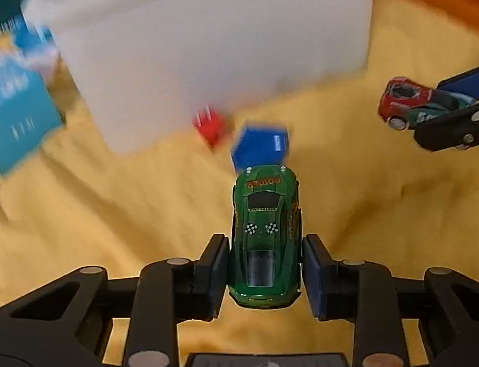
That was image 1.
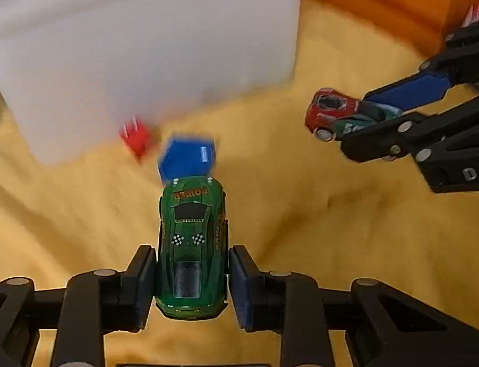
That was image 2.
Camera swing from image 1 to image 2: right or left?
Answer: Right.
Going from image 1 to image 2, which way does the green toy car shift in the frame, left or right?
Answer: Left.
